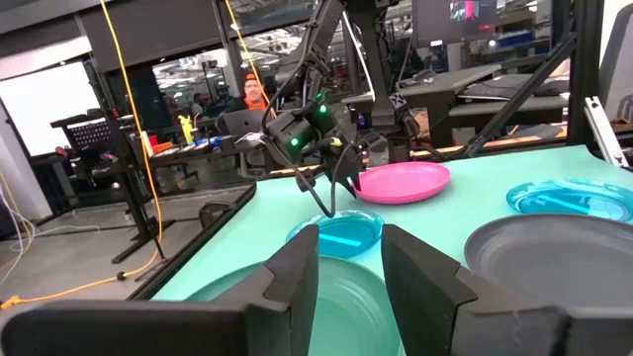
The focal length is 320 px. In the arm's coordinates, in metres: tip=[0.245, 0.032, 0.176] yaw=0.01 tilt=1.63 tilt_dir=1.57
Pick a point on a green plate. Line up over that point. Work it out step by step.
Green plate: pixel (354, 327)
Where the gripper would land: below the image
Error right in the image ~ -0.006 m
Error up in the image ~ 0.156 m
Image right, in the arm's axes = (cos(yaw), sin(yaw)) = (cos(0.01), sin(0.01)) = (1.000, 0.010)
Image up, in the arm's axes = (-sin(yaw), cos(yaw)) = (-0.010, 1.000)
Move = error right * image right + error up * image up = -0.006 * (1.000, 0.010) + 0.156 * (-0.010, 1.000) = (-0.008, 0.156) m
Target = tip + move = (0.245, 0.032) + (-0.008, 0.156) = (0.237, 0.188) m
Length of the move = sqrt((-0.008)**2 + 0.156**2) = 0.156 m
Lined up to begin with (within 0.02 m)? 0.156 >= 0.02, so no
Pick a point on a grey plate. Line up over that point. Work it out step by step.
Grey plate: pixel (557, 256)
Where the gripper would land: below the image
Error right in the image ~ 0.232 m
Error up in the image ~ 0.221 m
Image right, in the arm's axes = (cos(yaw), sin(yaw)) = (cos(0.01), sin(0.01)) = (1.000, 0.010)
Image up, in the arm's axes = (-sin(yaw), cos(yaw)) = (-0.010, 1.000)
Move = error right * image right + error up * image up = 0.232 * (1.000, 0.010) + 0.221 * (-0.010, 1.000) = (0.230, 0.223) m
Target = tip + move = (0.245, 0.032) + (0.230, 0.223) = (0.475, 0.255) m
Length of the move = sqrt(0.230**2 + 0.223**2) = 0.320 m
Lined up to begin with (within 0.02 m)? 0.320 >= 0.02, so no
